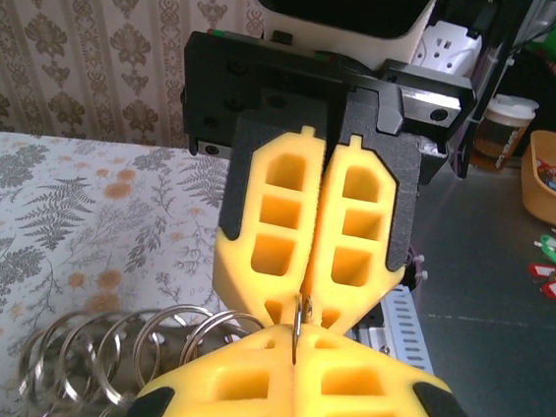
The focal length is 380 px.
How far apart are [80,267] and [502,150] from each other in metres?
0.754

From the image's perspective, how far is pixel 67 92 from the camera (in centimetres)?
71.7

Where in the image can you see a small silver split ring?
(299, 322)

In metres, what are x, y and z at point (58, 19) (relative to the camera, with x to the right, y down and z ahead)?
(-0.363, -0.313, 0.630)

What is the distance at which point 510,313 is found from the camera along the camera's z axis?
0.502 meters

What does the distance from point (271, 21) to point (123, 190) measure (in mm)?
540

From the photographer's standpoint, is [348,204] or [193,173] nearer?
[348,204]

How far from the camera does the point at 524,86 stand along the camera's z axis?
102.4 cm

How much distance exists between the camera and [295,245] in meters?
0.104

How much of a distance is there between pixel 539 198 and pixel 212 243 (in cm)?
54.8

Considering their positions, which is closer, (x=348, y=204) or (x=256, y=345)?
(x=256, y=345)

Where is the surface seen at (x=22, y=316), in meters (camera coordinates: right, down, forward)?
(-0.288, 0.121, 0.435)

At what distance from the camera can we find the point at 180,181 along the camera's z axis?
2.107 feet

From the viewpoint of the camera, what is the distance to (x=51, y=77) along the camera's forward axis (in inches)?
27.45

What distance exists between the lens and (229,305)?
112 mm

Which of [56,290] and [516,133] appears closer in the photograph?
[56,290]

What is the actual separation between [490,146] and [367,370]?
79.0cm

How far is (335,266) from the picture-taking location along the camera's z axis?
0.111m
